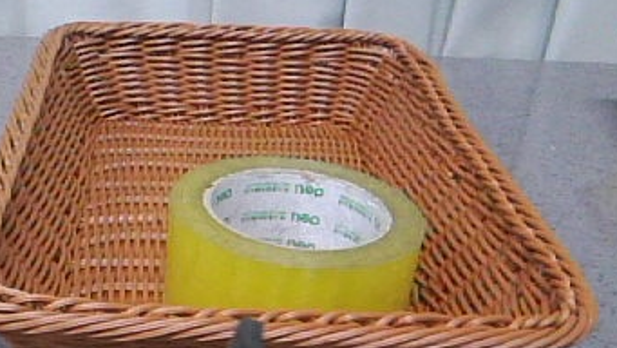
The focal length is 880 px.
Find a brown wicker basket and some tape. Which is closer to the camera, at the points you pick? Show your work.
Brown wicker basket: at (123, 104), depth ≈ 59.2 cm
Tape: at (313, 261), depth ≈ 33.9 cm
Depths: 33.9 < 59.2
Answer: tape
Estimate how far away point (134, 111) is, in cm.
59.4
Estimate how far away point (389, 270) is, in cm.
34.7
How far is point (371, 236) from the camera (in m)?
0.395
